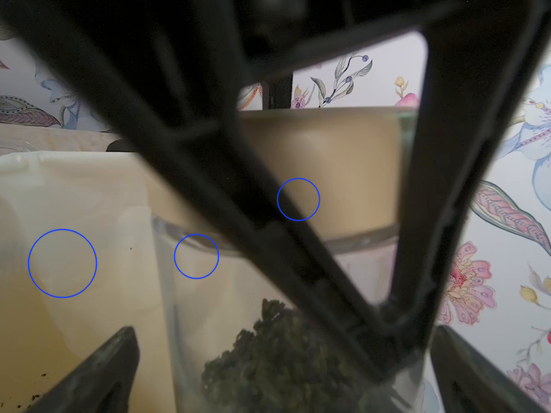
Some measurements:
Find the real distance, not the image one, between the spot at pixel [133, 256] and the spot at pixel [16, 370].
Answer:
5.8 in
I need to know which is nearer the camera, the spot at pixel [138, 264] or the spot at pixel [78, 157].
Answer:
the spot at pixel [78, 157]
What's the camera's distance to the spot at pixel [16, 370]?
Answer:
12.0 in
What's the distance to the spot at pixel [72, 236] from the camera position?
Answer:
9.5 in
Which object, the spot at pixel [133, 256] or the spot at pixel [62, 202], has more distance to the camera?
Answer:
the spot at pixel [133, 256]
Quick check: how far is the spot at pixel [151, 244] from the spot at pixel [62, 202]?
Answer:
3.9 in
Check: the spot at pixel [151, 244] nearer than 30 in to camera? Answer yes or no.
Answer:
yes
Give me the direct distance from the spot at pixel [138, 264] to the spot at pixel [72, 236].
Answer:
3.0 in
